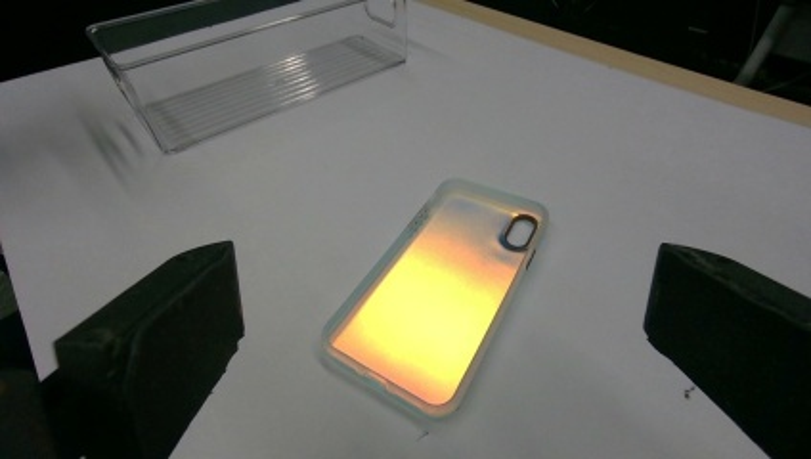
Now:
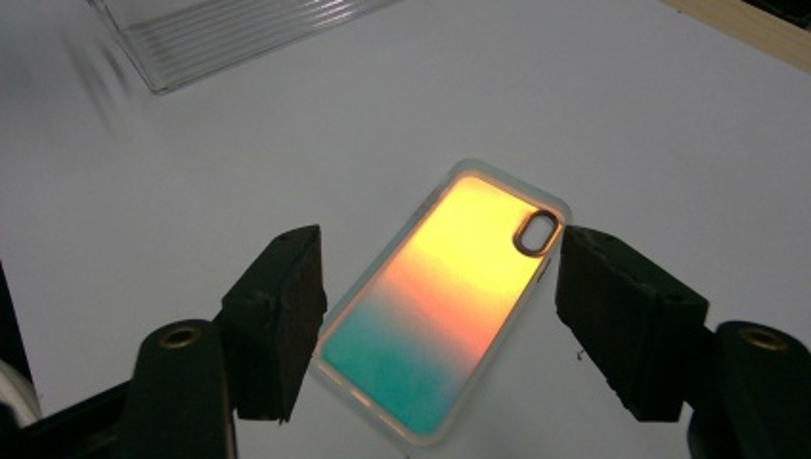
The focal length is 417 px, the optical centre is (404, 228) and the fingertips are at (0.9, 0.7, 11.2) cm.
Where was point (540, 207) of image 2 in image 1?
[520, 212]
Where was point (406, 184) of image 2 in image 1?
[399, 205]
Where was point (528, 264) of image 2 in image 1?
[515, 257]
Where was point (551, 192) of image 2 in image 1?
[529, 198]
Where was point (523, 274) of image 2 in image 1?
[512, 265]
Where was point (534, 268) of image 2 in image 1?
[520, 259]
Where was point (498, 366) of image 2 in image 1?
[502, 340]
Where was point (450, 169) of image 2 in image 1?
[436, 189]
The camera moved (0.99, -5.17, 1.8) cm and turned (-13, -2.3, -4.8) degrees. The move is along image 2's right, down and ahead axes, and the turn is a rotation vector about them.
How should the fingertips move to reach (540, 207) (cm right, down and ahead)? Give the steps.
Match in image 1: (520, 212)
Lens distortion: small
Without the rotation = (520, 212) rotated by (13, 2.3, 4.8) degrees = (548, 125)
Disparity in y = 125 − 207 = -82 px
Pixels from centre = 125 − 228 = -103 px
Depth = (focal length × move down − pixels from centre × move ahead) / disparity = (417 × (-5.17) − (-103) × 1.8) / (-82) = (-2155.89 − (-185.4)) / (-82) = -1970.49 / (-82) = 24.0 cm
Right of the camera = (x − centre x) × depth / focal length = (540 − 404) × 24.0 / 417 = 7.8 cm
Down from the camera = (y − centre y) × depth / focal length = (207 − 228) × 24.0 / 417 = -1.2 cm
From the fingertips = (right, down, depth) − fingertips = (7.8, -1.2, 24.0) − (0.9, 0.7, 11.2) = (6.9, -1.9, 12.8) cm
Would closing now pinch that exact spot? no
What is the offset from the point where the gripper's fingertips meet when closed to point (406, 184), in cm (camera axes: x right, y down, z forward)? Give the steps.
Match in image 1: (399, 205)
Lens distortion: small
Without the rotation = (399, 205) rotated by (13, 2.3, 4.8) degrees = (422, 108)
Disparity in y = 108 − 184 = -76 px
Pixels from centre = 108 − 228 = -120 px
Depth = (focal length × move down − pixels from centre × move ahead) / disparity = (417 × (-5.17) − (-120) × 1.8) / (-76) = (-2155.89 − (-216)) / (-76) = -1939.89 / (-76) = 25.5 cm
Right of the camera = (x − centre x) × depth / focal length = (406 − 404) × 25.5 / 417 = 0.1 cm
Down from the camera = (y − centre y) × depth / focal length = (184 − 228) × 25.5 / 417 = -2.7 cm
From the fingertips = (right, down, depth) − fingertips = (0.1, -2.7, 25.5) − (0.9, 0.7, 11.2) = (-0.8, -3.4, 14.3) cm
Would closing now pinch that exact spot? no
